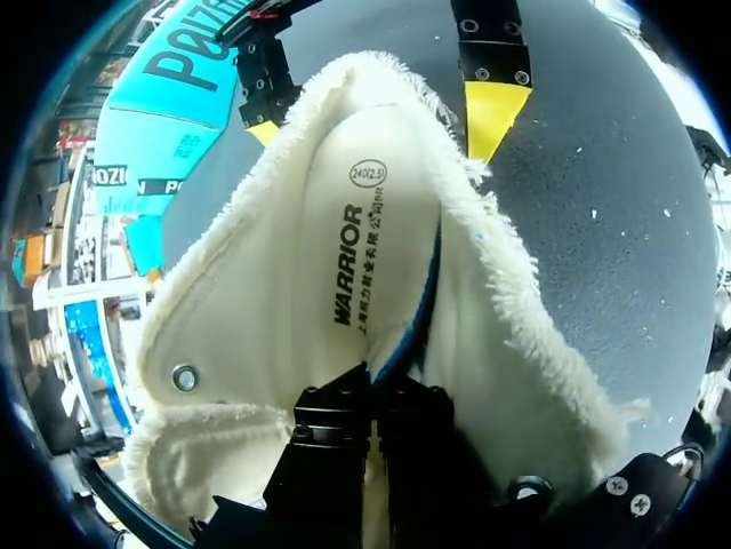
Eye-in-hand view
Q1. The point at <431, 315> — depth?
A. 85 mm
B. 170 mm
A1. A

Q2. what depth is the insole located at <343, 240> at
A. 41 mm
B. 60 mm
C. 89 mm
A2. C

Q3. How far off is the point at <226, 180> from whoever took this picture?
A. 183 mm
B. 603 mm
C. 405 mm
D. 273 mm
A3. A

